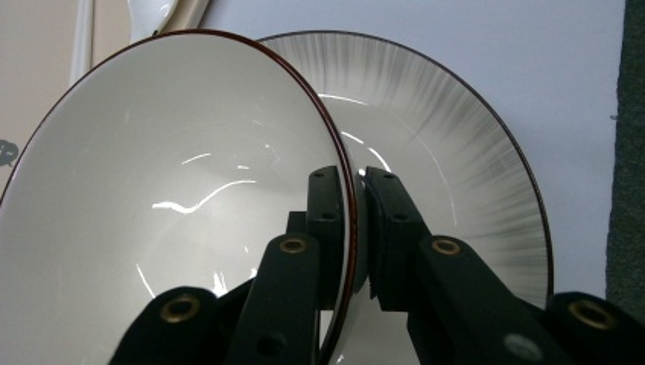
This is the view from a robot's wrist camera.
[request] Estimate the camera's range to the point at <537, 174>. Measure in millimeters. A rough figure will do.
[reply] Roughly 140 mm.
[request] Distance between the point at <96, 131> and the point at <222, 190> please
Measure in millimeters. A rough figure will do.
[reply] It's about 61 mm.
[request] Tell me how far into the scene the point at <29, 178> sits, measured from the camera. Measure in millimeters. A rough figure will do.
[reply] 136 mm.
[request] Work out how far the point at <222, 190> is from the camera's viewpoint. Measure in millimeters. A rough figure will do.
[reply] It's about 170 mm away.
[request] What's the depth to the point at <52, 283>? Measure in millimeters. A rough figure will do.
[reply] Roughly 141 mm.
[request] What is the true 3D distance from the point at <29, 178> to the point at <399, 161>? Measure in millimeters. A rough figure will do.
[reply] My estimate is 155 mm.
